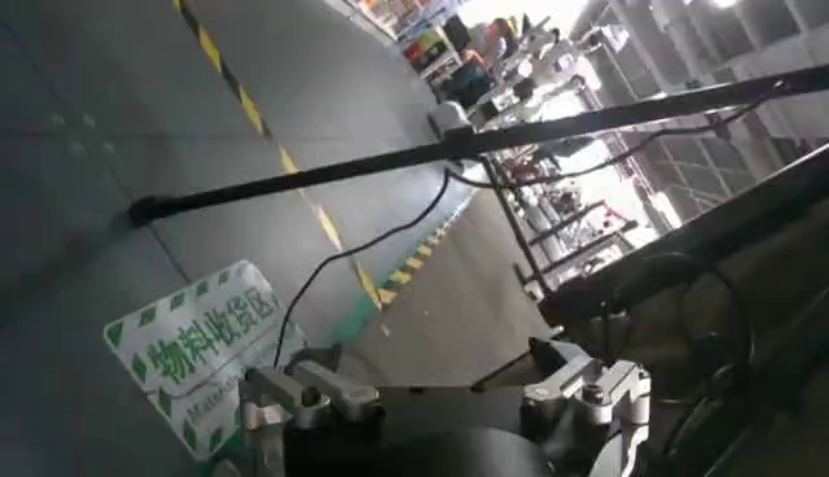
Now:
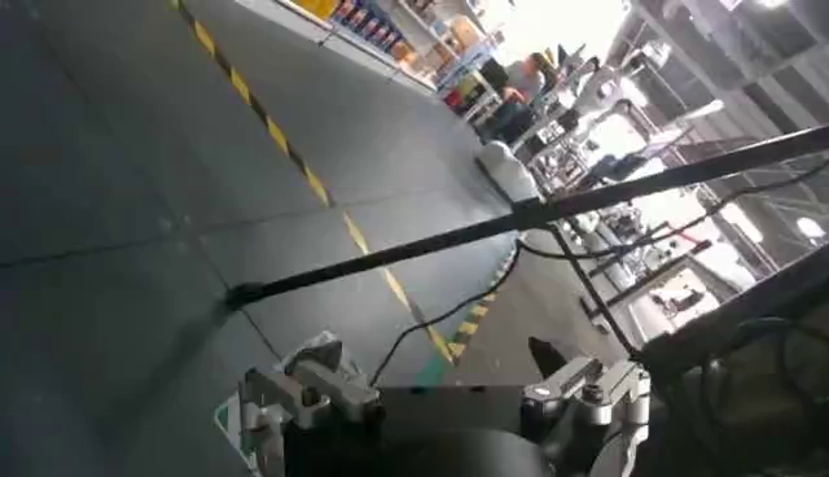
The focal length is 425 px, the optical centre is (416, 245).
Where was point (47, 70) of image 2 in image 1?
out of view
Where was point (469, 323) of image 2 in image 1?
[402, 273]
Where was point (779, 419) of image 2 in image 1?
[667, 360]
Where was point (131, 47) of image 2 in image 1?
out of view
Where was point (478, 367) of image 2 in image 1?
[406, 315]
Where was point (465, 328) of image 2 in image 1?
[398, 277]
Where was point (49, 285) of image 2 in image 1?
out of view
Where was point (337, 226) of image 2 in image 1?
[270, 157]
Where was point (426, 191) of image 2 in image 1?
[373, 139]
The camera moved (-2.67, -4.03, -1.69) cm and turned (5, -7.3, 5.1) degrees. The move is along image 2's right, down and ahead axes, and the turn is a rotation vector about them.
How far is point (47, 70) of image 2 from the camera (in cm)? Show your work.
Same point in image 1: out of view, so can't triangulate
Depth: about 60.1 cm
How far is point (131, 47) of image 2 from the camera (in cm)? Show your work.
Same point in image 1: out of view, so can't triangulate
Depth: about 78.1 cm
